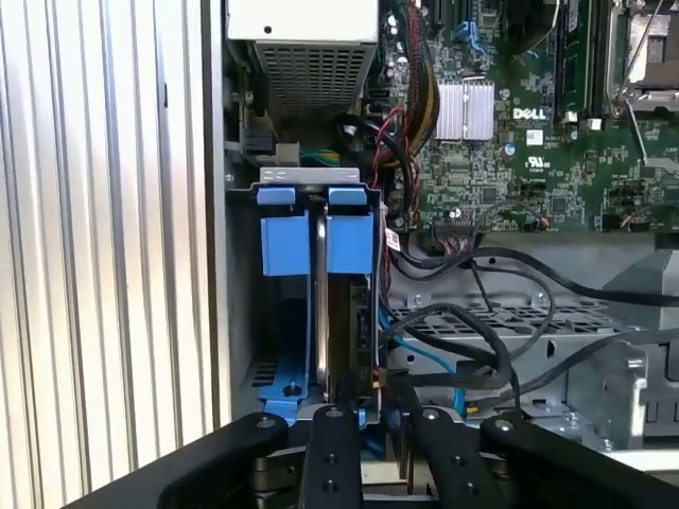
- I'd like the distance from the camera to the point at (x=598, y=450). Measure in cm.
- 21.6 centimeters
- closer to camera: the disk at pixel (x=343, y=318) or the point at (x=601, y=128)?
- the disk at pixel (x=343, y=318)
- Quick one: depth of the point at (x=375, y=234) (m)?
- 0.195 meters
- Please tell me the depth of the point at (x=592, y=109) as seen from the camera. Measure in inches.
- 12.6 inches
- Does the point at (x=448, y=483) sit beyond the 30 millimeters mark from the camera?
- yes
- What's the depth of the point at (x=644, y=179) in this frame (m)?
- 0.334 meters
